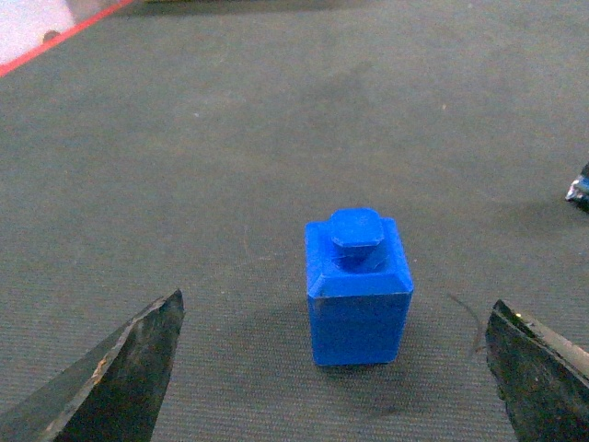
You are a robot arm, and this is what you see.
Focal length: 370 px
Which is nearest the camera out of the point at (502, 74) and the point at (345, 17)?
The point at (502, 74).
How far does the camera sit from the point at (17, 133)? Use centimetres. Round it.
44 centimeters.
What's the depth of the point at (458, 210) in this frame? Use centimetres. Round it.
29 centimeters.
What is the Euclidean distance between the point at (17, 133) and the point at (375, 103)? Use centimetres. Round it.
43 centimeters.
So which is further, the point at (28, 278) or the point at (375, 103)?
The point at (375, 103).
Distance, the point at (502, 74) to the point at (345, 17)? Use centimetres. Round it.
36 centimeters.
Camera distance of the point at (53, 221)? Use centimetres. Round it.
31 centimeters.
